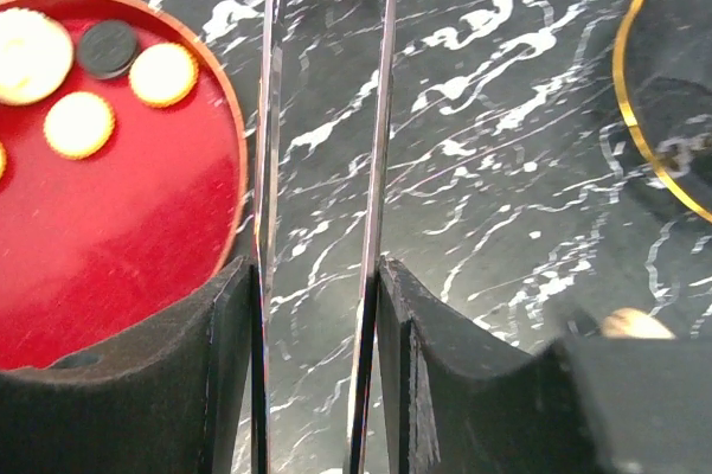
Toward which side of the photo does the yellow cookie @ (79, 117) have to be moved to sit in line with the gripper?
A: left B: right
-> B: right
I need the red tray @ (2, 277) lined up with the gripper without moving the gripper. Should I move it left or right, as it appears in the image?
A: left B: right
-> B: right
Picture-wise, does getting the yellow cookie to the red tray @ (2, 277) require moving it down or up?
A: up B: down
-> B: down
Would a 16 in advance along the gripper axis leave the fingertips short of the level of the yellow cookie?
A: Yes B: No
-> B: No
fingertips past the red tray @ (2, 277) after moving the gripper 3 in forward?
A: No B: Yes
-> A: No
